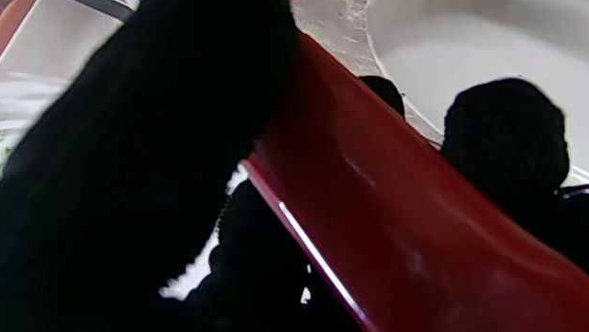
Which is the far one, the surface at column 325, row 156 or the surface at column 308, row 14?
Between the surface at column 325, row 156 and the surface at column 308, row 14, the more distant from the lens is the surface at column 308, row 14.
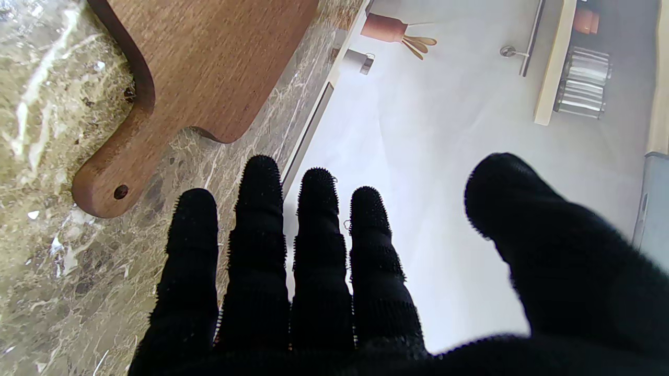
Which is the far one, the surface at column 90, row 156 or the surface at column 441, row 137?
Between the surface at column 90, row 156 and the surface at column 441, row 137, the more distant from the lens is the surface at column 441, row 137.
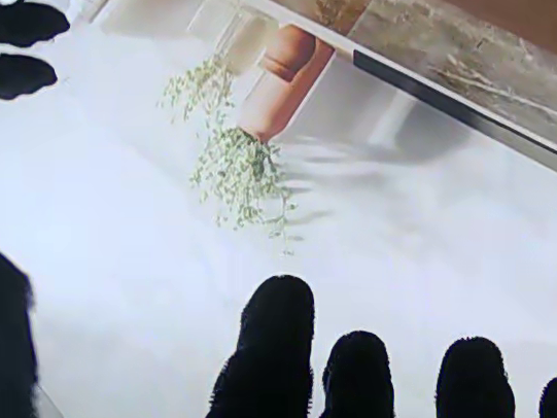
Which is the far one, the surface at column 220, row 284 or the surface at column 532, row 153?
Between the surface at column 220, row 284 and the surface at column 532, row 153, the more distant from the lens is the surface at column 220, row 284.
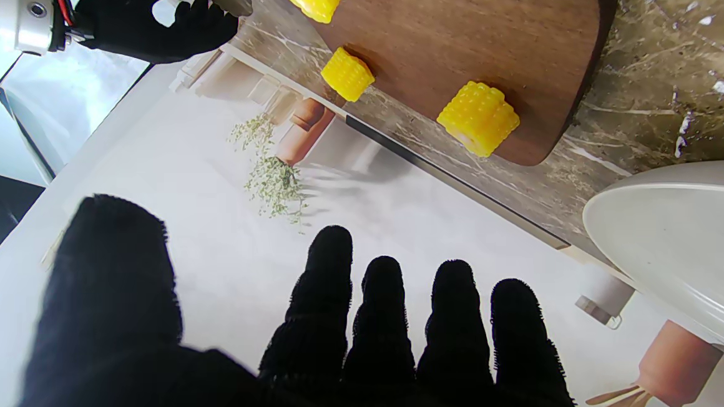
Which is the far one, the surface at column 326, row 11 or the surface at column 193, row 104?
Between the surface at column 326, row 11 and the surface at column 193, row 104, the more distant from the lens is the surface at column 193, row 104.
